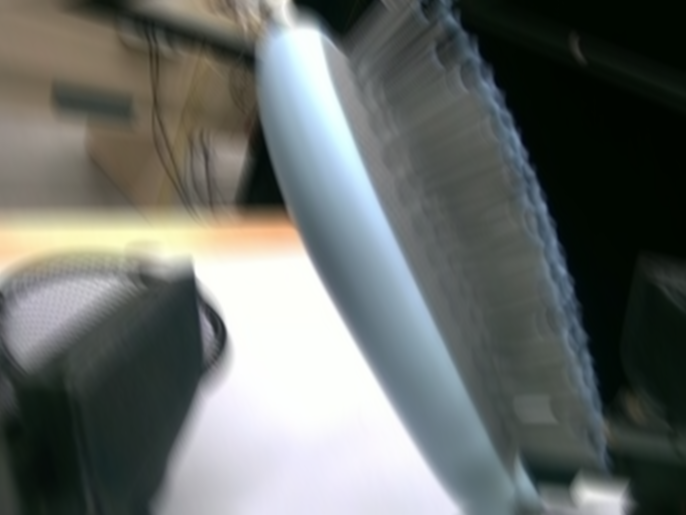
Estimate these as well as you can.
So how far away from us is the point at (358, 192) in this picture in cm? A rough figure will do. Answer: 8 centimetres.
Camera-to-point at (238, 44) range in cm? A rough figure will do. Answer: Estimated at 114 centimetres.
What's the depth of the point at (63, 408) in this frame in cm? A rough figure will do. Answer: Roughly 6 centimetres from the viewpoint.
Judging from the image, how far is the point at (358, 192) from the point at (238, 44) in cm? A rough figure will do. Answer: Estimated: 120 centimetres.
